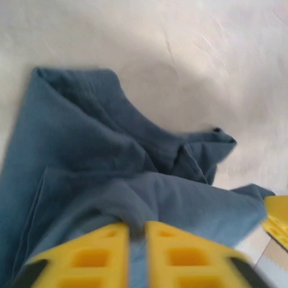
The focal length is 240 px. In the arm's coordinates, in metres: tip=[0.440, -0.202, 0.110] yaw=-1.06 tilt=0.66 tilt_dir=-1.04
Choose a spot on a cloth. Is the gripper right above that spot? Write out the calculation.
Cloth: at (85, 156)
Going straight down, the gripper lands at: (58, 157)
Error right in the picture ≈ 0.017 m
Error up in the picture ≈ -0.004 m
Picture right, in the arm's axes = (cos(yaw), sin(yaw)) = (cos(-1.06), sin(-1.06)) = (0.489, -0.872)
Picture up, in the arm's axes = (-sin(yaw), cos(yaw)) = (0.872, 0.489)
Move = error right · picture right + error up · picture up = 0.017 · (0.489, -0.872) + (-0.004) · (0.872, 0.489) = (0.005, -0.017) m
Target = tip + move = (0.440, -0.202) + (0.005, -0.017) = (0.445, -0.219) m
Distance to move = √(0.005² + (-0.017)²) = 0.018 m
Lined up (within 0.02 m)? 0.018 < 0.02, so yes
